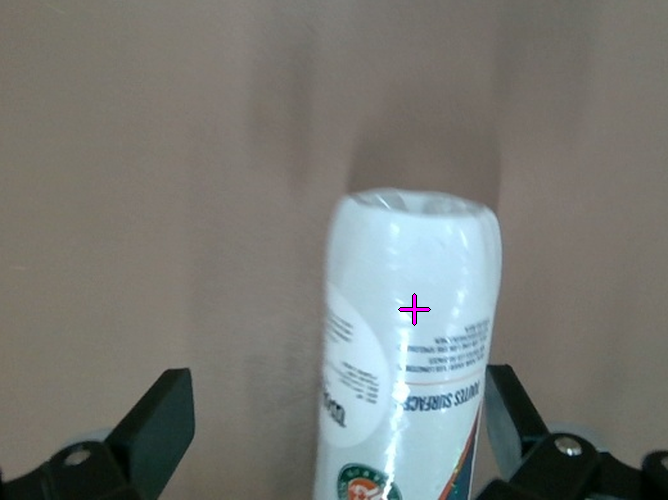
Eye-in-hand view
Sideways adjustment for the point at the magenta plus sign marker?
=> right 28 mm
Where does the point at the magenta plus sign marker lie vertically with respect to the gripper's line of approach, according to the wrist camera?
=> up 11 mm
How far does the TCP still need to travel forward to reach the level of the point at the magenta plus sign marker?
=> 31 mm
